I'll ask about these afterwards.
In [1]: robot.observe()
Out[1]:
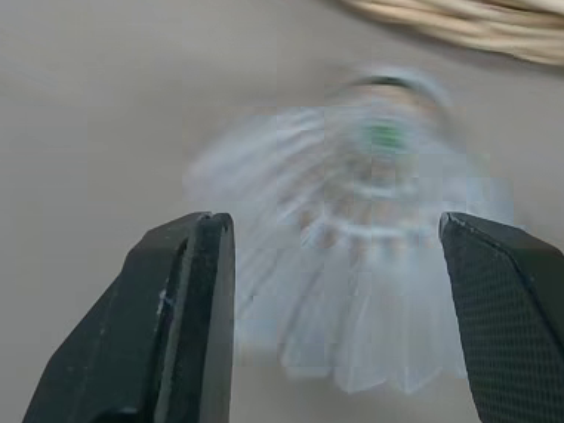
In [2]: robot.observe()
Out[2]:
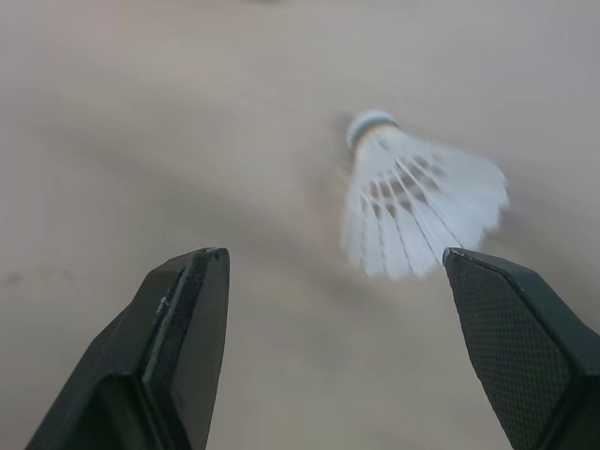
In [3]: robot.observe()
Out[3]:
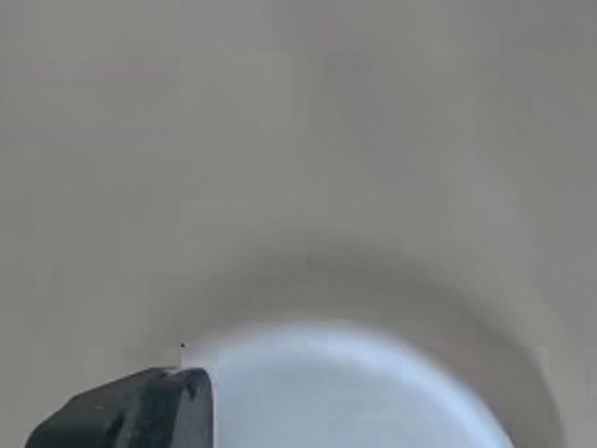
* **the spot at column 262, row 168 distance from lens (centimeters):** 12.8
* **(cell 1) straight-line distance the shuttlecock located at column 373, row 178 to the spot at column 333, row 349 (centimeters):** 5.2
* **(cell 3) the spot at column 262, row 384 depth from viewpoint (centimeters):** 12.2
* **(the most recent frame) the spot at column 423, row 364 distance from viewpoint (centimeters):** 12.0
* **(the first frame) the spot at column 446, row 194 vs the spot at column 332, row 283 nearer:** spot at column 332, row 283
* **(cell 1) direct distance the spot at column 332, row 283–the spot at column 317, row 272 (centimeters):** 0.4
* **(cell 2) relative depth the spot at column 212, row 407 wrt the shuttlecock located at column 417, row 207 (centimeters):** -8.8
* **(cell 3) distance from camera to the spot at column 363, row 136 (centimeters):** 12.8
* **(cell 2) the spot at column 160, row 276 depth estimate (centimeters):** 7.2
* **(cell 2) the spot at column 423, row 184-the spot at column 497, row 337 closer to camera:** spot at column 497, row 337
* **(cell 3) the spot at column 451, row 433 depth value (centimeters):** 11.6
